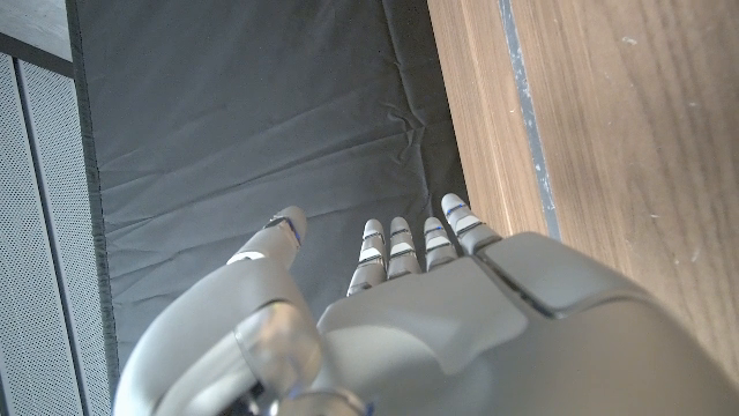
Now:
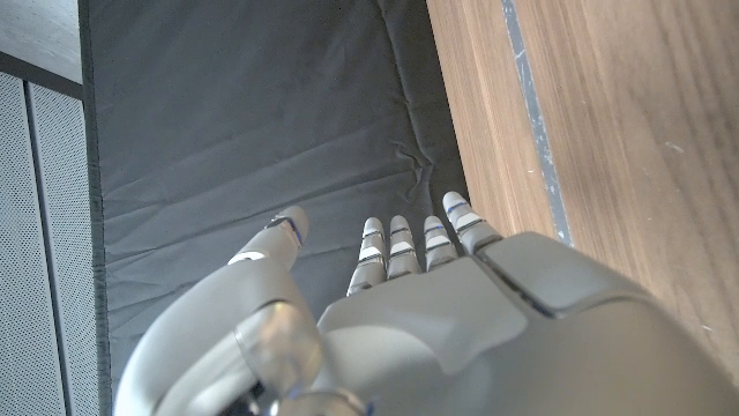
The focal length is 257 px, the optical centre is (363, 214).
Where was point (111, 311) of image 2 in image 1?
[113, 278]
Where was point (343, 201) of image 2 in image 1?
[336, 165]
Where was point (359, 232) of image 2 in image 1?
[352, 195]
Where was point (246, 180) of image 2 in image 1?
[240, 147]
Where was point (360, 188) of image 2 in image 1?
[353, 152]
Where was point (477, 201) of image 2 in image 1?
[467, 160]
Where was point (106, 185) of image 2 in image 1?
[102, 156]
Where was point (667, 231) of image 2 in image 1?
[626, 131]
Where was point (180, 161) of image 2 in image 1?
[174, 129]
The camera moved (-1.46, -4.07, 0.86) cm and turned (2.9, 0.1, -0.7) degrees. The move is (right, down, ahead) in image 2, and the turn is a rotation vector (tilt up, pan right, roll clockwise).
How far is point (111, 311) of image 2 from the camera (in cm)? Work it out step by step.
Same point in image 1: (113, 278)
Lens distortion: small, but non-square pixels can throw off triangulation
Depth ≈ 56.8 cm
